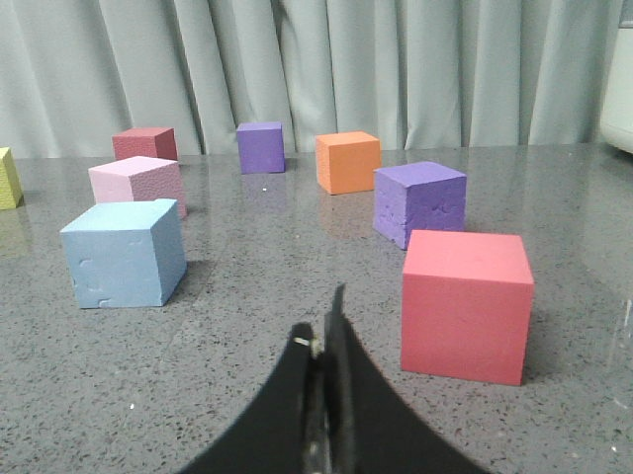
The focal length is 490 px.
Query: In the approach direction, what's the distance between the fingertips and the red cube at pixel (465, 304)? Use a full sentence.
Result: Measured along the approach axis, the fingertips are short of the red cube at pixel (465, 304) by 11.5 centimeters.
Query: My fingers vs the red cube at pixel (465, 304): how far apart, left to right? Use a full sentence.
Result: Lining my fingers up with the red cube at pixel (465, 304) takes a sideways move of 7.1 centimeters to the right.
